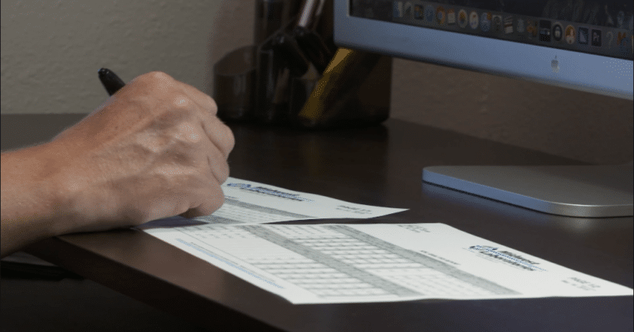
Operator: How much length does the white document at x=377, y=263 have?
Robot: The longest visible dimension of the white document at x=377, y=263 is 11.0 inches.
